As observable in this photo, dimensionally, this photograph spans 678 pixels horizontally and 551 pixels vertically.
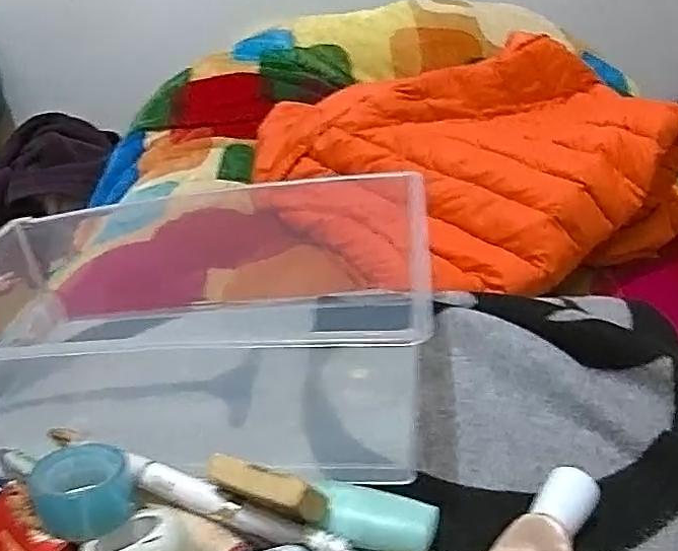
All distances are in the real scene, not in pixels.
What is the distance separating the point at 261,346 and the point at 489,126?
0.507m

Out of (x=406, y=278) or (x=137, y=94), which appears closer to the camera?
(x=406, y=278)

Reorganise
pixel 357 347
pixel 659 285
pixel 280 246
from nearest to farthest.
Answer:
pixel 357 347 < pixel 280 246 < pixel 659 285

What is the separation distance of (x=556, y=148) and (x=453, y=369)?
1.111ft

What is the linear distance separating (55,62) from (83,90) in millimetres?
135

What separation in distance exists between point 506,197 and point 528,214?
31 millimetres

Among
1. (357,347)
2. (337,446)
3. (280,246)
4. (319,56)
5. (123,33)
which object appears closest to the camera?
(357,347)

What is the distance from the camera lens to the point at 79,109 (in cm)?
183.0

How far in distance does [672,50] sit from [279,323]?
5.963 ft

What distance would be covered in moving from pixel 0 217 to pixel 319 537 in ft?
3.316

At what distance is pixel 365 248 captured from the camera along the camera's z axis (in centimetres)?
35.9

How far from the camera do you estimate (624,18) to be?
161.1 cm

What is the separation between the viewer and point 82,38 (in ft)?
5.614

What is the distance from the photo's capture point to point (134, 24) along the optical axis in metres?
1.704

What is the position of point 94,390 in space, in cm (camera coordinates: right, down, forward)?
(-9.5, 4.2, 22.8)

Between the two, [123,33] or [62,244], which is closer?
[62,244]

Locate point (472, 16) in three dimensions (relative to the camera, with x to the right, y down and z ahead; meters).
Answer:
(0.213, -0.414, 0.915)

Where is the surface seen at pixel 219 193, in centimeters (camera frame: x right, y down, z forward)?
(-6.6, -4.8, 35.2)

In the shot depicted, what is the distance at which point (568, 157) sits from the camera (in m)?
0.539

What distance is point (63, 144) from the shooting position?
1.037m

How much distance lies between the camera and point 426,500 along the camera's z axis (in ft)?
0.753

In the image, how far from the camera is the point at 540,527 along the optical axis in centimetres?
19.5

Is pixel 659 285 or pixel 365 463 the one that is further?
pixel 659 285
